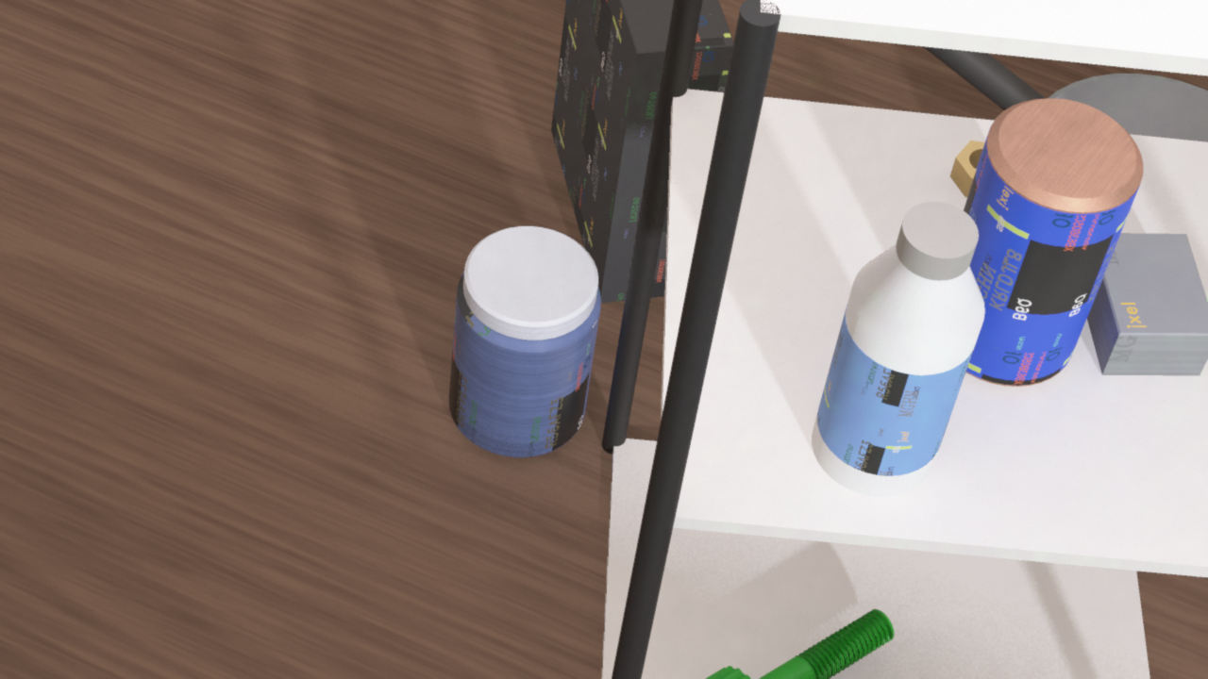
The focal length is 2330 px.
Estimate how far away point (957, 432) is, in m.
1.019
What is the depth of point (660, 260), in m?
1.413
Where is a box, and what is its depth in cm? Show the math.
Pixel: (1150, 308)
Endpoints: (1147, 233), (1147, 374)
Span in pixels = 374 − 233 = 141 px
Physical span ≈ 6.7 cm
Depth = focal length × physical span ÷ span in pixels = 2330 × 6.7 ÷ 141 = 110.7 cm
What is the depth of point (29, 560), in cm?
127.2
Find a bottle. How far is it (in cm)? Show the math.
Pixel: (901, 356)
Endpoints: (841, 327), (966, 369)
Span in pixels = √((966 − 841)² + (369 − 327)²) = 132 px
Physical span ≈ 5.3 cm
Depth = focal length × physical span ÷ span in pixels = 2330 × 5.3 ÷ 132 = 93.6 cm
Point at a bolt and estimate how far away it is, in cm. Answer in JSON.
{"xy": [830, 651], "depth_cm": 124.0}
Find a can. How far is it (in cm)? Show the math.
Pixel: (1045, 232)
Endpoints: (989, 382), (1082, 104)
Span in pixels = √((1082 − 989)² + (382 − 104)²) = 293 px
Physical span ≈ 13.2 cm
Depth = focal length × physical span ÷ span in pixels = 2330 × 13.2 ÷ 293 = 105.0 cm
